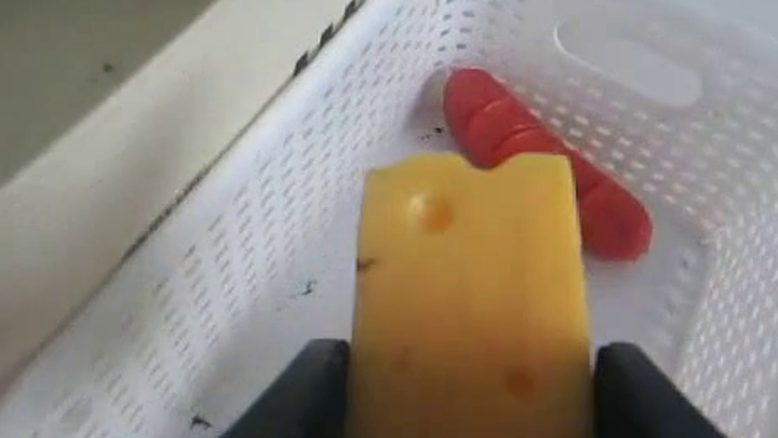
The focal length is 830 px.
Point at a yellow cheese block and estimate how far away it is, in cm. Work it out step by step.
Position in the image: (468, 288)
Endpoints: (351, 380), (590, 380)
Size in pixels = 590 − 351 = 239 px
Actual size ≈ 3.0 cm
Depth = focal length × actual size / size in pixels = 830 × 3.0 / 239 = 10.4 cm
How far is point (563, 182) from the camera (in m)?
0.12
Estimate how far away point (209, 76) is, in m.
0.17
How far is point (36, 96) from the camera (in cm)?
29.6
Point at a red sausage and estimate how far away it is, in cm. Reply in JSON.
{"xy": [610, 218], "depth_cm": 29.2}
